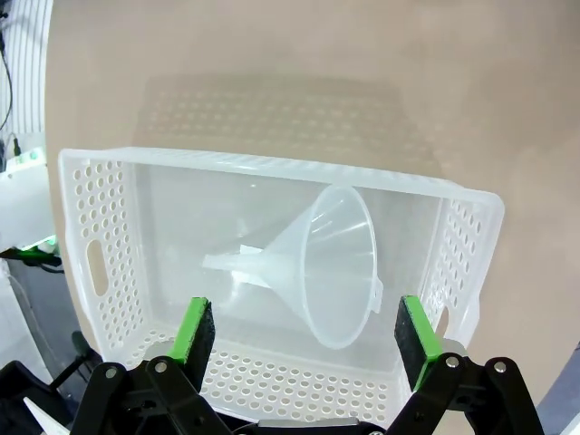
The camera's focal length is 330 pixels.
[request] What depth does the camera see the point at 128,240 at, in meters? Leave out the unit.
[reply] 0.28
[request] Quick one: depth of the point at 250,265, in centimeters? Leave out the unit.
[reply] 27
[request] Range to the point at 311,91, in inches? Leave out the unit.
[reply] 9
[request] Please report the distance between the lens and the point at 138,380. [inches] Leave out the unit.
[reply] 4
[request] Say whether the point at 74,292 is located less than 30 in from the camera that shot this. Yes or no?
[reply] yes
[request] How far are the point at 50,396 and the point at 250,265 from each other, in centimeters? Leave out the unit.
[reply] 179
